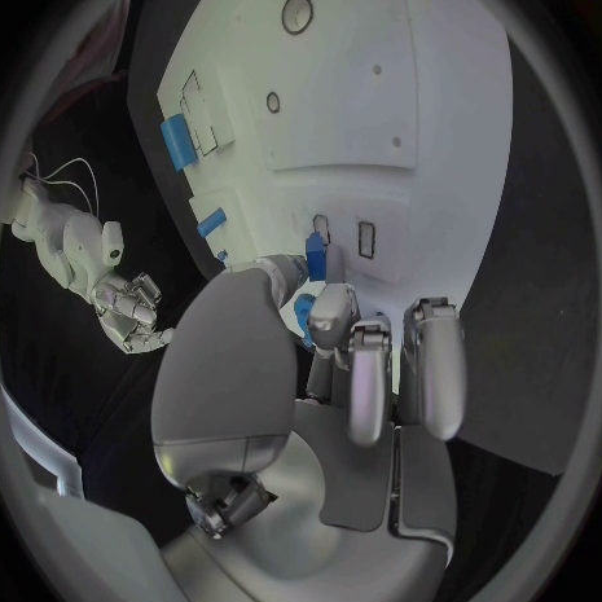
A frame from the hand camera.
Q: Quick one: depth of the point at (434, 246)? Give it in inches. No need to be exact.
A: 4 inches
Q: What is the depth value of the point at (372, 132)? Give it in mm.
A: 74 millimetres
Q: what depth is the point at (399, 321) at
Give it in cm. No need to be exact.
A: 15 centimetres
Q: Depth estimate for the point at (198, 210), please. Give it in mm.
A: 250 millimetres
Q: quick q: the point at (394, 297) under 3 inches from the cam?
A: no
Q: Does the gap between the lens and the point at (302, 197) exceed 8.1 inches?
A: no
